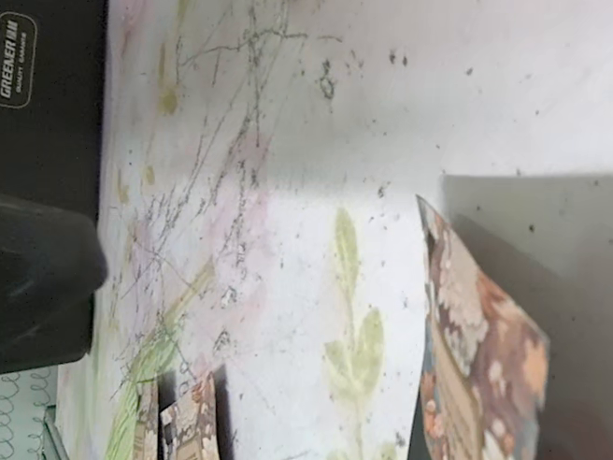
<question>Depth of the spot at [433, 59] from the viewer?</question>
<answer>Maybe 15.3 centimeters.</answer>
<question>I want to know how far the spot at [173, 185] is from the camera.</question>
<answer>Somewhere near 36.5 centimeters.</answer>
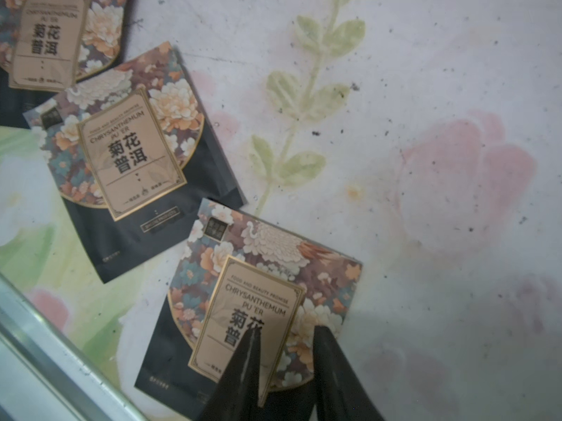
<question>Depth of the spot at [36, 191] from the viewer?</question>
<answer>Maybe 12.4 centimeters.</answer>
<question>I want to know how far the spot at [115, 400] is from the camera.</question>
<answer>Somewhere near 11.1 centimeters.</answer>
